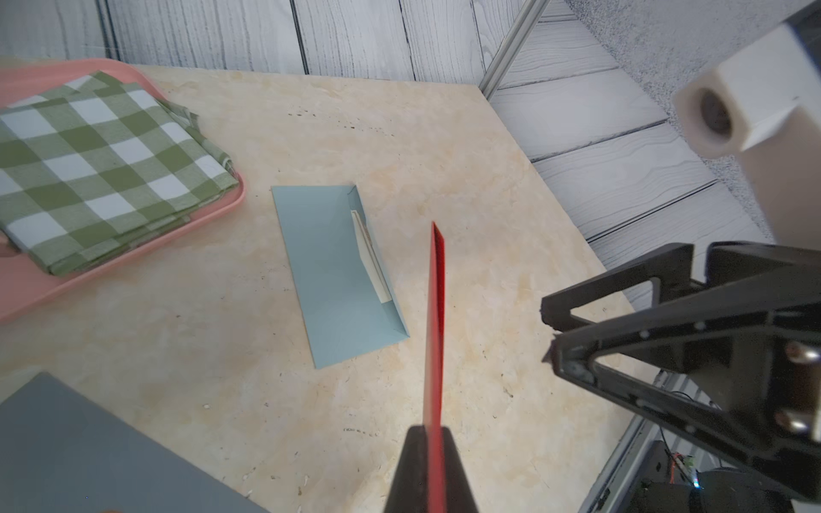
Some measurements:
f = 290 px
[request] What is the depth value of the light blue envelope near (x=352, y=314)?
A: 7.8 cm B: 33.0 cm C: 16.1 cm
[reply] B
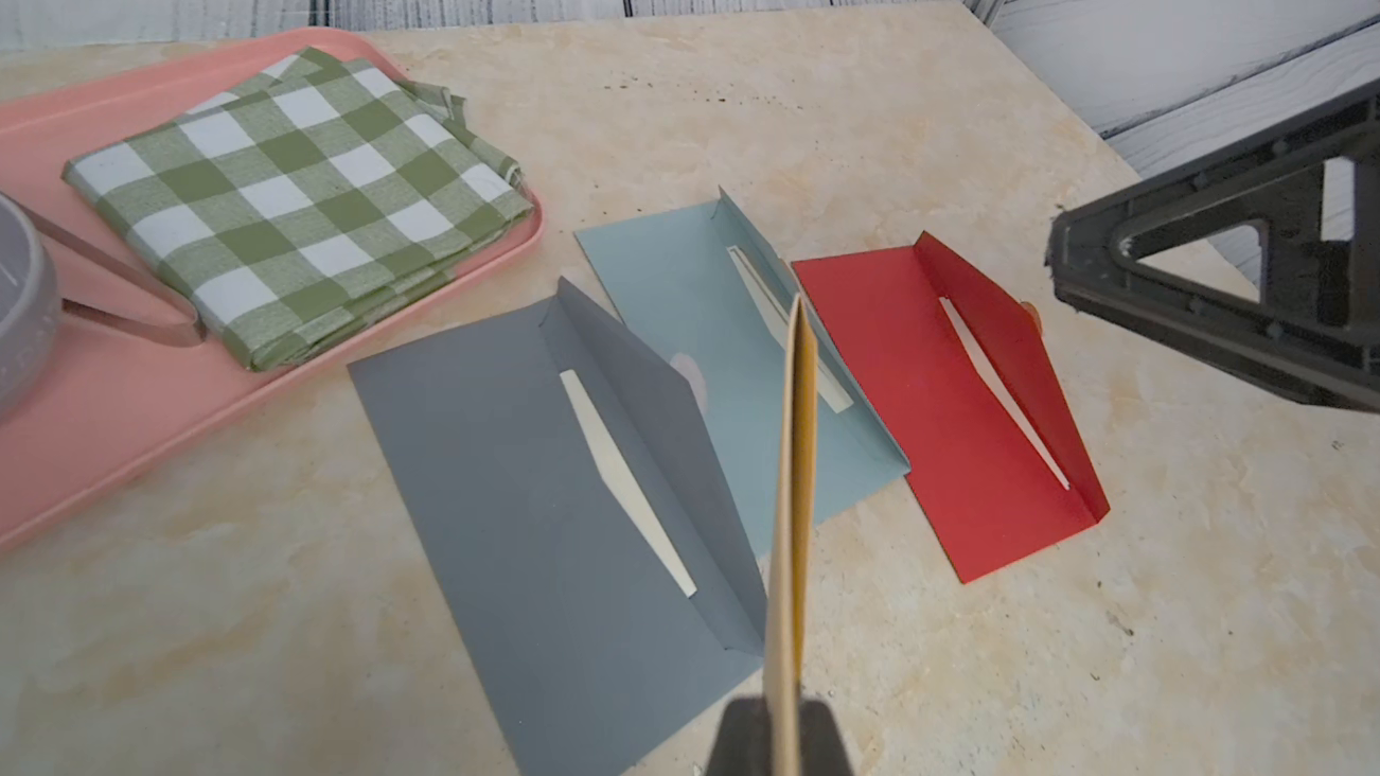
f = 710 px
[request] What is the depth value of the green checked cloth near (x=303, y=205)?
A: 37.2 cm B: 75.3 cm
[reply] A
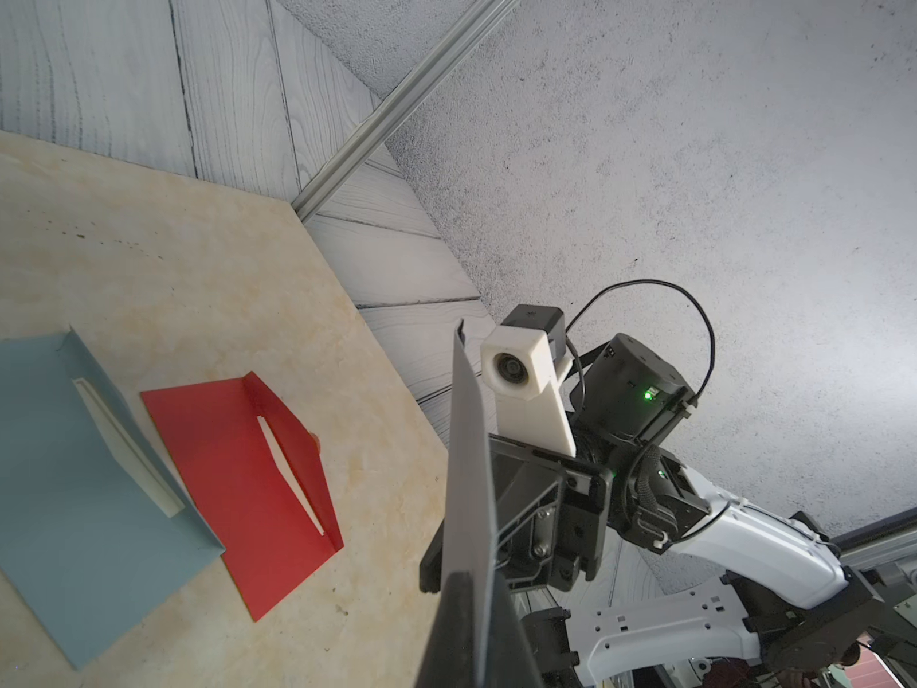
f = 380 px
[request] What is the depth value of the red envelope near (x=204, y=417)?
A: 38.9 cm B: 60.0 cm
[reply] A
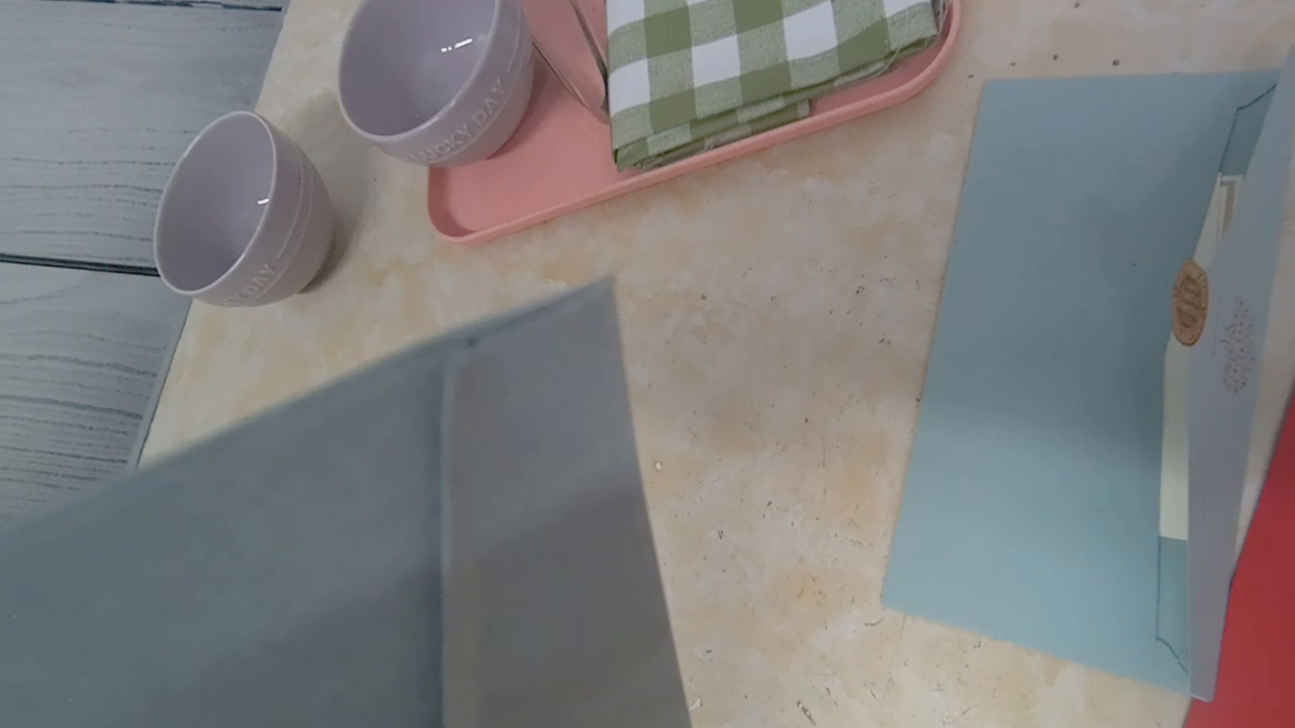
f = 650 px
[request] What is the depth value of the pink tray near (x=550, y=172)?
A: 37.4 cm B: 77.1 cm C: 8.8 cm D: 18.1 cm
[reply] A
